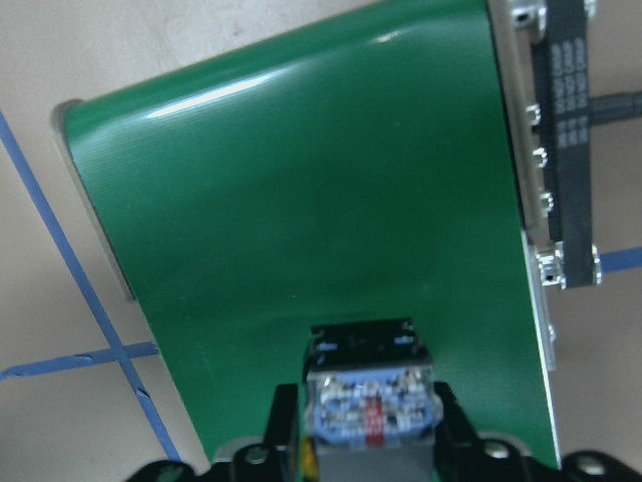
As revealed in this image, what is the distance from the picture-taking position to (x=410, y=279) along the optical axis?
6.27 inches

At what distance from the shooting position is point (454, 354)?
0.167m

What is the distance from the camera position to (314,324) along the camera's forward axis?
0.173m

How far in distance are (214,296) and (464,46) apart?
0.122 m

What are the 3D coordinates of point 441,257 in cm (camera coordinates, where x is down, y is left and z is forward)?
(0.5, -3.9, 15.4)

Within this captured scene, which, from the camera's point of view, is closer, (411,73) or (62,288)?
(411,73)

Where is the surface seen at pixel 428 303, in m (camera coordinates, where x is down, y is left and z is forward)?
(0.021, -0.036, 0.161)

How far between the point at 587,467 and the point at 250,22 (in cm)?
20.6

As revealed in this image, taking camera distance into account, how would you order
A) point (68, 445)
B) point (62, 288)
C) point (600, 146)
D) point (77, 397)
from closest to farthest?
point (600, 146) < point (62, 288) < point (77, 397) < point (68, 445)

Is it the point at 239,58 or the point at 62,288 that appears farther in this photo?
the point at 62,288

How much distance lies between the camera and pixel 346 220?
15.7cm

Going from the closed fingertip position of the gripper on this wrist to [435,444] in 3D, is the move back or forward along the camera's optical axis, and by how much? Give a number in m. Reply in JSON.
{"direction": "back", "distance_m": 0.037}

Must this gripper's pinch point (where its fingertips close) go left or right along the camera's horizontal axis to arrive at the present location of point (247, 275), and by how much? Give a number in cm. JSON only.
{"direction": "left", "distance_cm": 4.1}

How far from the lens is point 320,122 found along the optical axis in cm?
14.8

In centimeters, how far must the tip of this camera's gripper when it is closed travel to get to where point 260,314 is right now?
5.0

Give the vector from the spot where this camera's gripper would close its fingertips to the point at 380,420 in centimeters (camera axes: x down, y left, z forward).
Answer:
(-0.9, -0.3, -3.2)

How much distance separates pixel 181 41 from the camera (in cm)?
22.1

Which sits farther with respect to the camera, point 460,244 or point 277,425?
point 460,244

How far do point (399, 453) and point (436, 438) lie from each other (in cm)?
2.2

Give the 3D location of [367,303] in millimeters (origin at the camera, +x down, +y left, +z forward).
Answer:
(22, -16, 166)

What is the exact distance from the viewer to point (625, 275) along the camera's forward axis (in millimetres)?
214

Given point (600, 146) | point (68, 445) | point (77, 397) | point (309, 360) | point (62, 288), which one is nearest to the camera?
point (309, 360)

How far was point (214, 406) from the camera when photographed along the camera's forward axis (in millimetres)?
200

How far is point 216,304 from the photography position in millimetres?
181

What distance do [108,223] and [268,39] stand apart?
9.1 centimetres

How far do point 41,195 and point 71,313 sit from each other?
3.13 inches

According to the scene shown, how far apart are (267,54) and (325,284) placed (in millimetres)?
79
